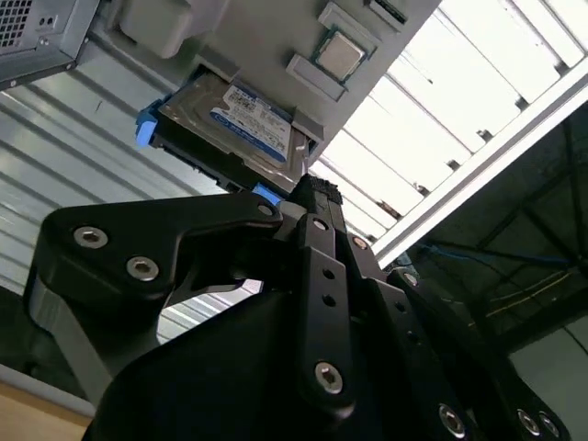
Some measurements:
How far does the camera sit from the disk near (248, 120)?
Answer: 26.4 cm
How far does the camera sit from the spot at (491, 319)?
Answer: 156.3 cm
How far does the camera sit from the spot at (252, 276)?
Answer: 11.0 cm
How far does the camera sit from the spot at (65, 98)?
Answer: 35.5 cm
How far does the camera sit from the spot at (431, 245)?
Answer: 138.8 cm
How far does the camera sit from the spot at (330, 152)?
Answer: 37.3 cm
